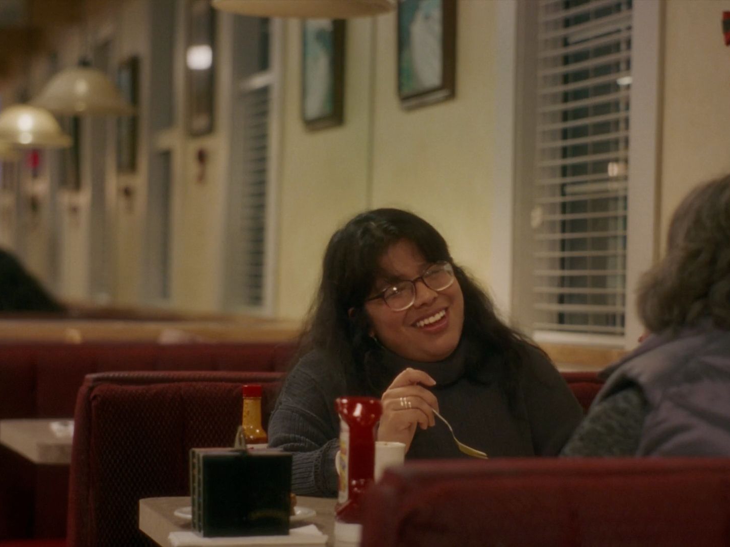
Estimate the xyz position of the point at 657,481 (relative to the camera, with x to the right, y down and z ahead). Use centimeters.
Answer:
(28, 20, 121)

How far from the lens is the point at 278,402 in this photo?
2265 millimetres

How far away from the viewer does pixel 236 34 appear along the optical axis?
6.60 meters

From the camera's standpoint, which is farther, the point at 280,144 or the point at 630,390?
the point at 280,144

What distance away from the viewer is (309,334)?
7.56 ft

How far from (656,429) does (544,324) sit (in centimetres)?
224

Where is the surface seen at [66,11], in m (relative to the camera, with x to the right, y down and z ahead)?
(-2.45, -2.16, 10.28)

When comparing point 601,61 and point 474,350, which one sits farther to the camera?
point 601,61

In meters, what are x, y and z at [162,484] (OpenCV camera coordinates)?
(-0.41, 0.43, 2.56)

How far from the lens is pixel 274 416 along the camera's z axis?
7.22 feet

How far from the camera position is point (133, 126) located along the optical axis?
28.3 feet

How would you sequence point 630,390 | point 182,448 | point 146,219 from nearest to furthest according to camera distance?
point 630,390
point 182,448
point 146,219

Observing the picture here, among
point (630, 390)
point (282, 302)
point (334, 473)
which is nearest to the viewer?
point (630, 390)

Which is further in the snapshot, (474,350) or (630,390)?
(474,350)

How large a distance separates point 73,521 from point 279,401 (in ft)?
1.93

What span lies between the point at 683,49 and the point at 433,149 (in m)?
1.34

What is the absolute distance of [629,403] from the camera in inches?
59.3

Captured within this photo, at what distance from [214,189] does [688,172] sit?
427 centimetres

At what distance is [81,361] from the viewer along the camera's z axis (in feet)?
11.5

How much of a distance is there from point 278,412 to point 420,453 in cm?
27

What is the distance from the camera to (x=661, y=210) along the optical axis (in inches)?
124

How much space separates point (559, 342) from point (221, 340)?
1851 millimetres

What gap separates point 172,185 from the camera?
777 centimetres
